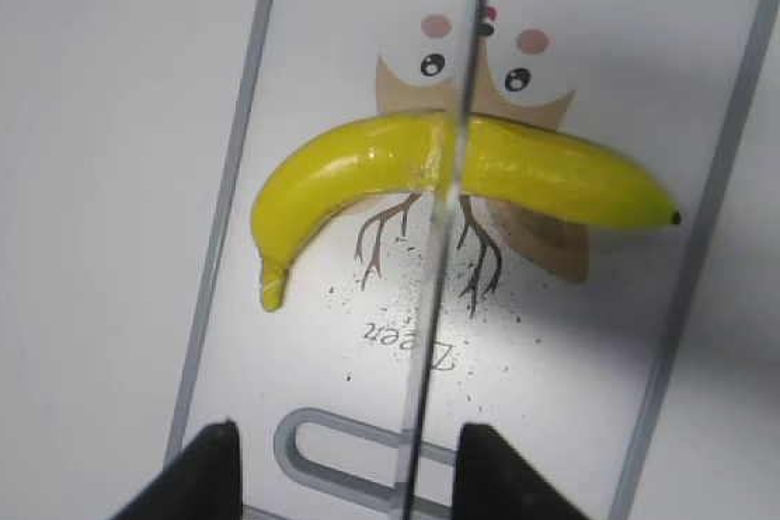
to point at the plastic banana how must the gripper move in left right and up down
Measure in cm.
8.7 cm right and 1.9 cm up to line up with the plastic banana.
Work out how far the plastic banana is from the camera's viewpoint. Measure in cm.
I'd estimate 28.2 cm.
